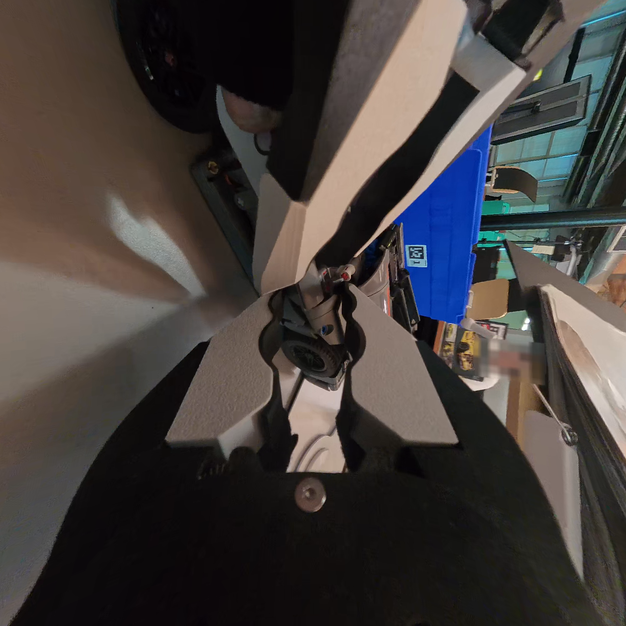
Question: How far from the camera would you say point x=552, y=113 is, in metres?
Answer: 1.099 metres.

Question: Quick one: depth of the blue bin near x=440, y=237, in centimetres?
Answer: 36.0 centimetres.

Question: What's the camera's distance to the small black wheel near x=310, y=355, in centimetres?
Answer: 18.9 centimetres.

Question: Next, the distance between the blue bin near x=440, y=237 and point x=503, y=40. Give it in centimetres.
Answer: 31.8 centimetres.

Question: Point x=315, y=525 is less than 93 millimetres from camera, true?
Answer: Yes.

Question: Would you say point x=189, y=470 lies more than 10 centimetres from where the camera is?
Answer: No.

